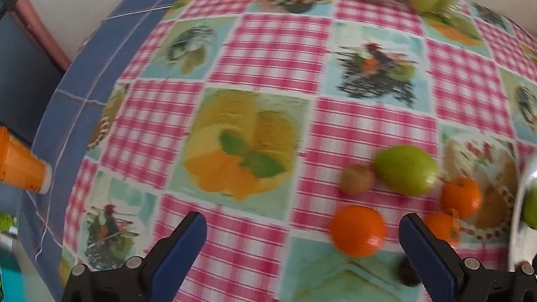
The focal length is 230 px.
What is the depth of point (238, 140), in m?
0.206
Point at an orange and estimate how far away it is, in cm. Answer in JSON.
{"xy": [358, 229], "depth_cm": 13.8}
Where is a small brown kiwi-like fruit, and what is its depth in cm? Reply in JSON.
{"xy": [356, 180], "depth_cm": 16.4}
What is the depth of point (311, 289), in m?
0.152
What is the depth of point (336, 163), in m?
0.192
